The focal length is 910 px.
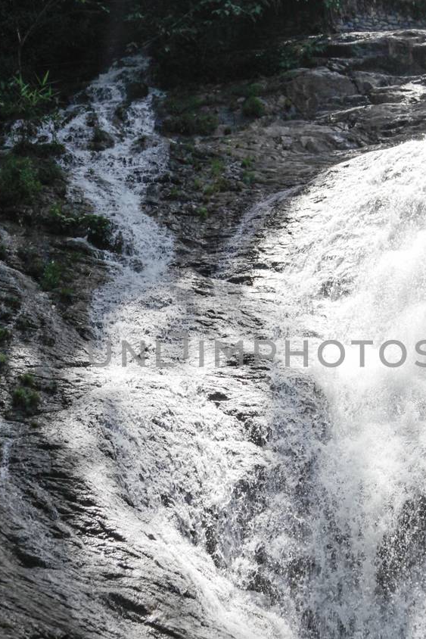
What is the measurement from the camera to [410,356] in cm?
1059

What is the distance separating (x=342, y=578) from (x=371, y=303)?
174 inches

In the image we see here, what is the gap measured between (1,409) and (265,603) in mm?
3147

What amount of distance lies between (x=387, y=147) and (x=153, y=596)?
992cm

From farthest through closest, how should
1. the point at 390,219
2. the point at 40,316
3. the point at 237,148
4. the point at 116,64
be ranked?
the point at 116,64 → the point at 237,148 → the point at 390,219 → the point at 40,316

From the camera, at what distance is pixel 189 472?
863cm

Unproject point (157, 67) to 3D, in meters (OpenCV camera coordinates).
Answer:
(-1.08, -4.93, 18.04)

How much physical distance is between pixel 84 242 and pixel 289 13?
8.51m

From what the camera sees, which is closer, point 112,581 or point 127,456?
point 112,581

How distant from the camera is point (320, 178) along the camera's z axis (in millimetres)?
14483

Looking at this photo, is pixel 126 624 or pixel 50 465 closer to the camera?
pixel 126 624

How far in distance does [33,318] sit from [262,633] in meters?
4.82

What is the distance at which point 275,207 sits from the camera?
1400 centimetres

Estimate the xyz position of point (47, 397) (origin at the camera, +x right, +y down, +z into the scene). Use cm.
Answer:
(-166, 78, 920)

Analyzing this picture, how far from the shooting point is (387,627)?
7.56m

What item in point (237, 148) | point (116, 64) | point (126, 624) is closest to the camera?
point (126, 624)

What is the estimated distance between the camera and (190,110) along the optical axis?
16.6 metres

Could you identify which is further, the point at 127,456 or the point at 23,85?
the point at 23,85

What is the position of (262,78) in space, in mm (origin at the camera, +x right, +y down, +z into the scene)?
(955, -4558, 17355)

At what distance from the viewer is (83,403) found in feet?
29.8

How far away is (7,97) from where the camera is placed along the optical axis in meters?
16.7

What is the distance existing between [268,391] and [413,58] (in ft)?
33.1

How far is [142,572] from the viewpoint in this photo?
7.23 m
